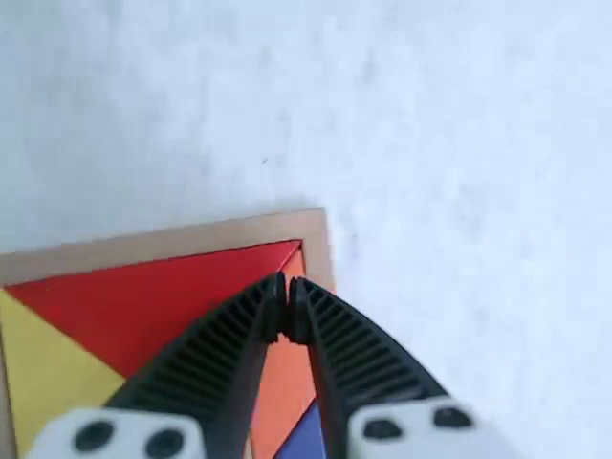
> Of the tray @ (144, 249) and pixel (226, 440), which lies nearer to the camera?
Pixel (226, 440).
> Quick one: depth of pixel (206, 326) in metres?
0.103 m.
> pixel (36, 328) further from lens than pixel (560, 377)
Nope.
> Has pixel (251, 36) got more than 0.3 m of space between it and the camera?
Nope.
